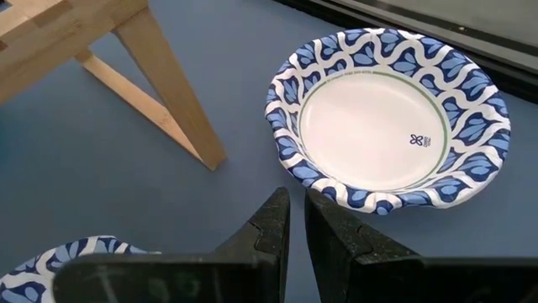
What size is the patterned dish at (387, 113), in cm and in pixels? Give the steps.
Physical size ≈ 17.9 cm
Edges: (269, 121), (508, 121)
Size in the image = 508 - 269 = 239 px
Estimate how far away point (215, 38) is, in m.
0.35
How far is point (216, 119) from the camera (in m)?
0.28
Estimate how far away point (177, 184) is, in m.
0.25
